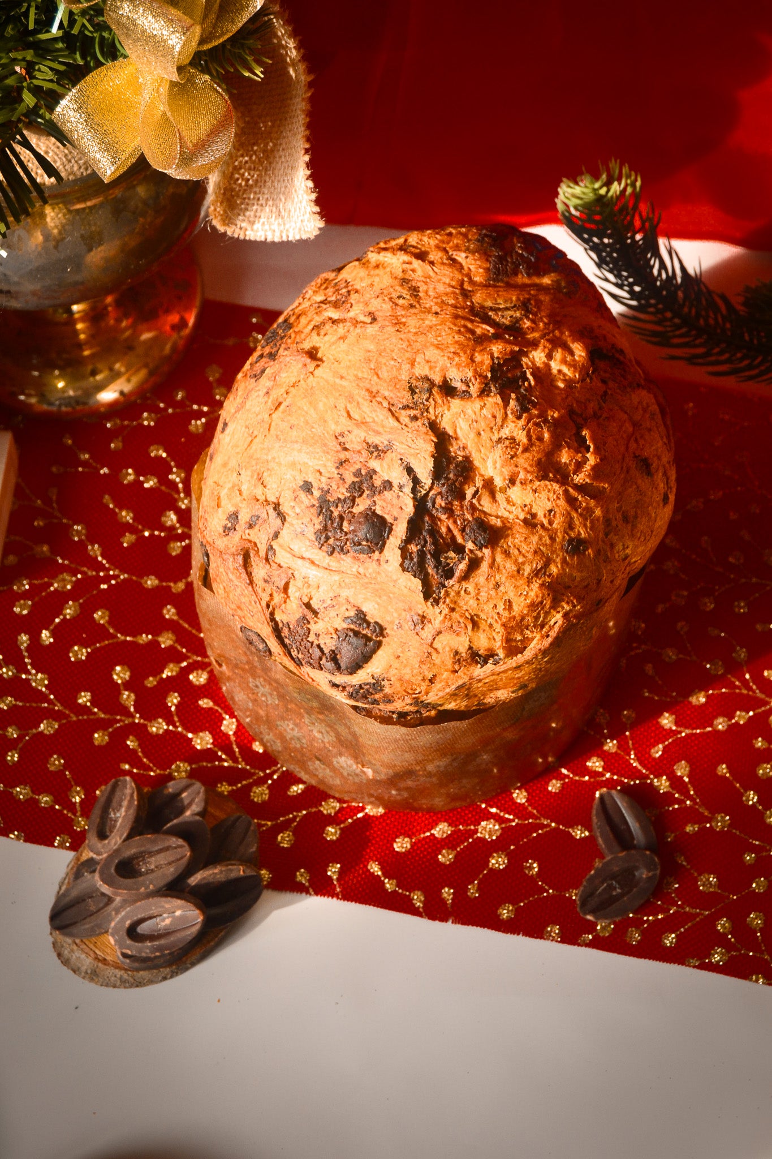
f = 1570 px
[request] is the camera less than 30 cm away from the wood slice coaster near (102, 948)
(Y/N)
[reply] N
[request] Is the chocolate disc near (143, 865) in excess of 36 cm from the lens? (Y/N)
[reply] Y
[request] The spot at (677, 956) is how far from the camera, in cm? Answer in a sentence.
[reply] The range from the camera to the spot at (677, 956) is 64.3 cm.
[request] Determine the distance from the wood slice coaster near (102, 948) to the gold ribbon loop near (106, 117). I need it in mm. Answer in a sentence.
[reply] A straight line from the wood slice coaster near (102, 948) to the gold ribbon loop near (106, 117) would be 319 mm long.
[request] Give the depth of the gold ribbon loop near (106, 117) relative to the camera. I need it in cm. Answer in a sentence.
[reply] In camera coordinates, the gold ribbon loop near (106, 117) has a depth of 53.0 cm.
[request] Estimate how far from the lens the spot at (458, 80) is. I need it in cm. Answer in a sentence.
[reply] Looking through the camera, the spot at (458, 80) is about 75.6 cm away.
